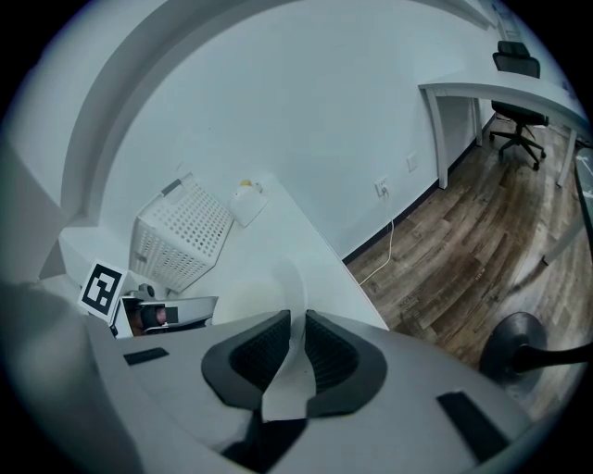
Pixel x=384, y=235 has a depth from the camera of 845 millimeters.
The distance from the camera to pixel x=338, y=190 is 600 millimeters.
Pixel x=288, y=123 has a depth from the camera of 408 millimeters.
